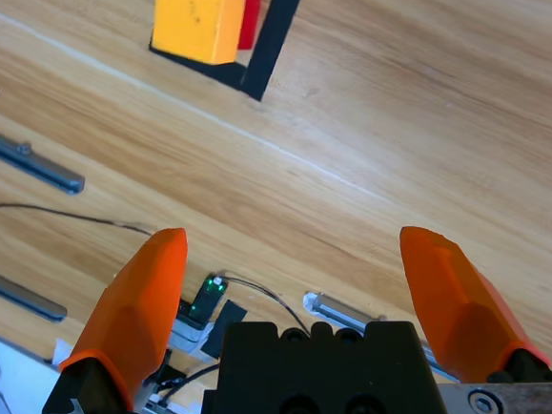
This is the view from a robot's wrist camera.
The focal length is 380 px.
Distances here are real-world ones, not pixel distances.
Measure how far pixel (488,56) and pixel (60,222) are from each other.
42.5 centimeters

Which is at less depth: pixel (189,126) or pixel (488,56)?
Pixel (488,56)

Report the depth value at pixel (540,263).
30.3 centimeters

